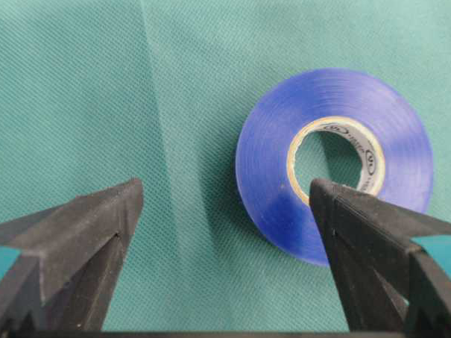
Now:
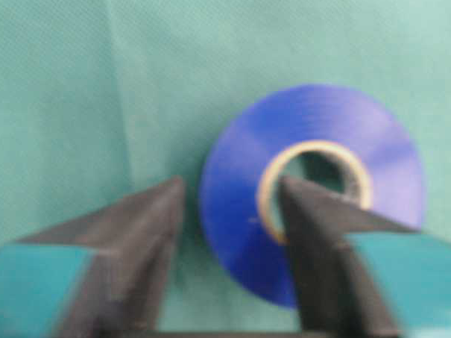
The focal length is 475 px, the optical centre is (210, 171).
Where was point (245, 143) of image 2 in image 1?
[266, 121]
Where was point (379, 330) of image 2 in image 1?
on the gripper
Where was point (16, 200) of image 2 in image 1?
[61, 182]
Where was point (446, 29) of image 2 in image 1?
[433, 30]
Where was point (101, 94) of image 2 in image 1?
[137, 89]
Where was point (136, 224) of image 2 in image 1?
on the gripper
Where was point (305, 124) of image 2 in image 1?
[317, 104]
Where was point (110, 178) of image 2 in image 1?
[145, 162]
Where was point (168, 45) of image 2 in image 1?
[194, 47]
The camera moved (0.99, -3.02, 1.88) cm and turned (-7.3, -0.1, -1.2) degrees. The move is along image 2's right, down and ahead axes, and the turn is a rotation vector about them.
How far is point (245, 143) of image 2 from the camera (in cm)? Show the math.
In image 1: (266, 121)
Lens distortion: small
Without the rotation = (266, 121) rotated by (7.3, 0.1, 1.2) degrees = (270, 60)
Parallax in y = 60 - 143 = -83 px
Pixels from centre = 60 - 171 = -111 px
Depth = (focal length · move down - pixels from centre · move ahead) / parallax = (475 · (-3.02) - (-111) · 1.88) / (-83) = (-1434.5 - (-208.68)) / (-83) = -1225.82 / (-83) = 14.8 cm
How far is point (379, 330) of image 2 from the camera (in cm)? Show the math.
In image 1: it moves with the camera, so can't triangulate
Depth ≈ 6.9 cm
